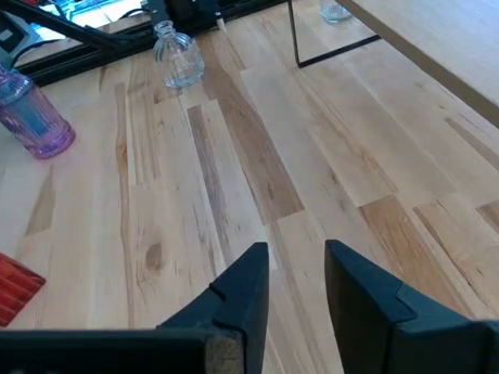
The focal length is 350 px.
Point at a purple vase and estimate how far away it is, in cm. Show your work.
Pixel: (8, 91)
Endpoints: (2, 122), (38, 89)
Apparent size = √((38 − 2)² + (122 − 89)²) = 49 px
Real size ≈ 6.0 cm
Depth = focal length × real size ÷ apparent size = 350 × 6.0 ÷ 49 = 42.9 cm
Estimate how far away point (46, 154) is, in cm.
47.7
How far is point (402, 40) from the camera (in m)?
0.23
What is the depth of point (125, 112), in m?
0.52
